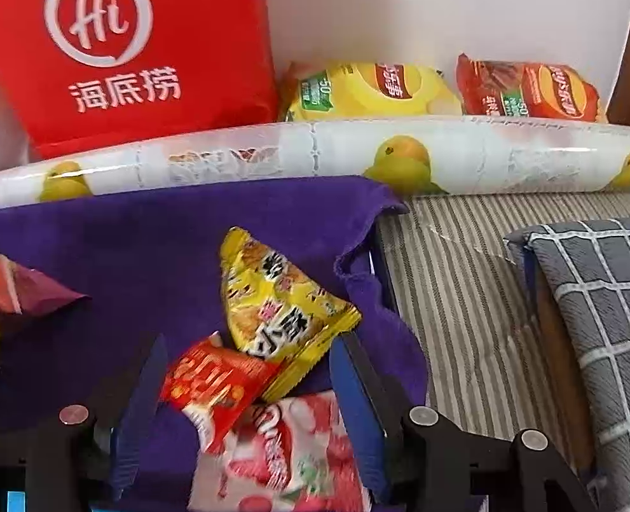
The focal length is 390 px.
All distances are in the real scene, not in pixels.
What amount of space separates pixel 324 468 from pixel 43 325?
0.654 feet

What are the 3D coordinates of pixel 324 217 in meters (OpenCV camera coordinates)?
(0.006, -0.024, 0.248)

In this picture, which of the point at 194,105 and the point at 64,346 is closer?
the point at 64,346

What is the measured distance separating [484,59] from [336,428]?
1.303ft

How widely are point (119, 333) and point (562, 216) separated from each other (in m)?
0.352

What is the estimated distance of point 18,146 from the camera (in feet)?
0.965

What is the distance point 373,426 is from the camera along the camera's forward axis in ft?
0.267

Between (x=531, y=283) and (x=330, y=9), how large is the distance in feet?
0.969

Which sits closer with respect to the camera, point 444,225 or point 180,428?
point 180,428

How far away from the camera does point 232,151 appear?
25.1cm

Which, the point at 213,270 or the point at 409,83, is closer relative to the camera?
the point at 213,270

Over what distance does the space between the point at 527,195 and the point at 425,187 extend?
11.0 cm

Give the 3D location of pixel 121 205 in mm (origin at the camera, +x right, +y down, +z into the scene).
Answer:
(-137, -36, 255)

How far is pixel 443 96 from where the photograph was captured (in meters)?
0.325

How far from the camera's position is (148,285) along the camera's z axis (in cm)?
24.1

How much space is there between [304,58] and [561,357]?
34.1cm

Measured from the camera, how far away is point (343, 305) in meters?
0.217

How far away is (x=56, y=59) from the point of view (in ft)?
0.731

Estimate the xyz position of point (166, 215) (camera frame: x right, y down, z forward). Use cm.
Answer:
(-10.2, -2.8, 25.7)

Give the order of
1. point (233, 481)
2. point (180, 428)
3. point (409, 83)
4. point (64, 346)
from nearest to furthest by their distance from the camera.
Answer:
1. point (233, 481)
2. point (180, 428)
3. point (64, 346)
4. point (409, 83)

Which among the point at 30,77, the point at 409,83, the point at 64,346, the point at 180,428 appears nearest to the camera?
the point at 180,428

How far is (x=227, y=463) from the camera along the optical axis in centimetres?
14.9

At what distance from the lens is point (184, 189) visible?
256mm
